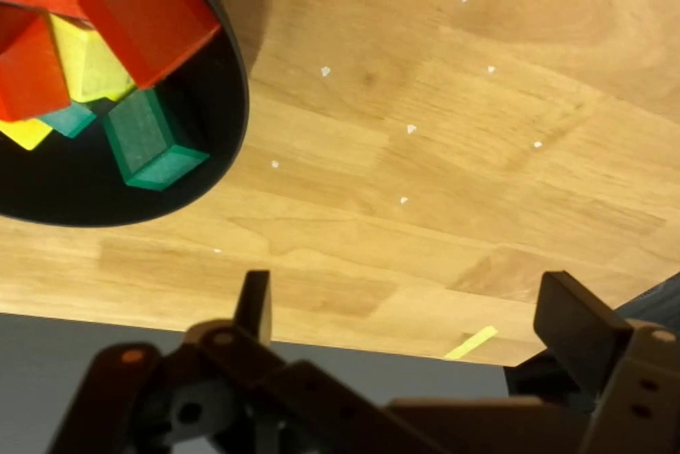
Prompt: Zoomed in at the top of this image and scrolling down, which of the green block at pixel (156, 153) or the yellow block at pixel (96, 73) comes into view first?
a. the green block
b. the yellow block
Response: b

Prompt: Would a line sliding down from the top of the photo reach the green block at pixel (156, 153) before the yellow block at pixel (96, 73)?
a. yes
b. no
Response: b

